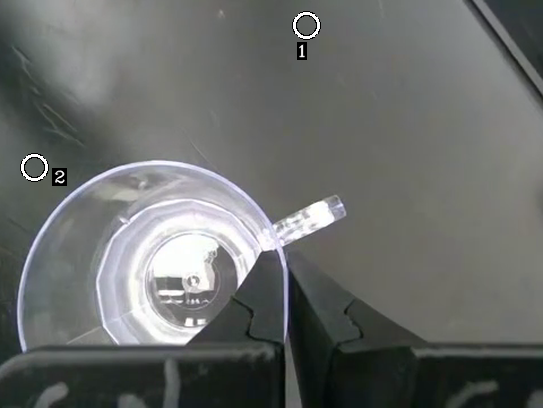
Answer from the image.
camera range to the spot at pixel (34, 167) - 22 centimetres
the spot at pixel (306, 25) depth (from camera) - 24 centimetres
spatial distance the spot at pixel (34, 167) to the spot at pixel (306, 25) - 20 centimetres
